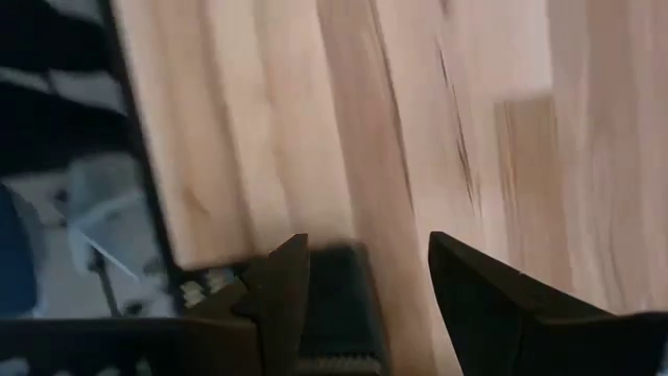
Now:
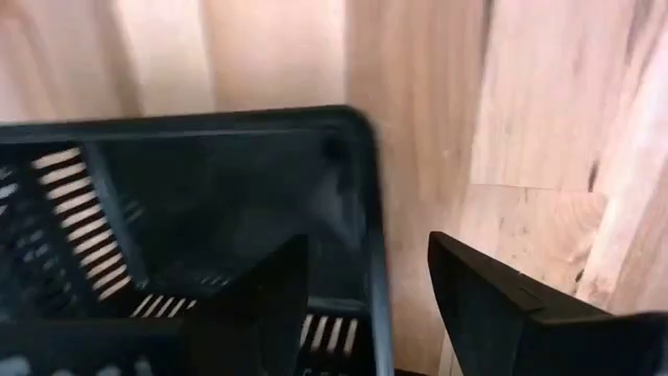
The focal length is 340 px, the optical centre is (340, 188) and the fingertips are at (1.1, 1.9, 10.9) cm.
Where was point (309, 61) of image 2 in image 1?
[332, 211]
